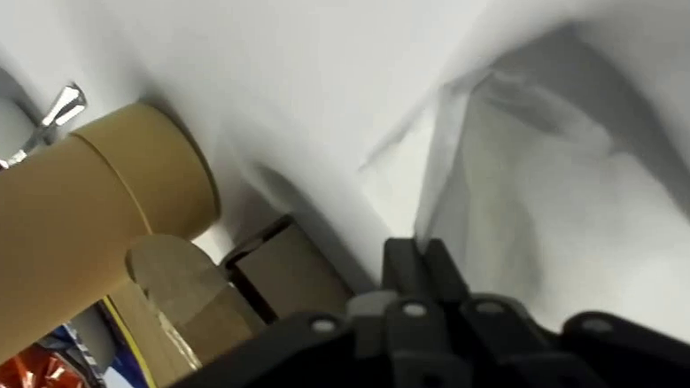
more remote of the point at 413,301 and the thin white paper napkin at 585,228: thin white paper napkin at 585,228
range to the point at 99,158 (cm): 35
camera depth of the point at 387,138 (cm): 25
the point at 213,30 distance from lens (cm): 30
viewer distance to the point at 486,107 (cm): 20
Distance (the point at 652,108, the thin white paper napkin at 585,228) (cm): 4
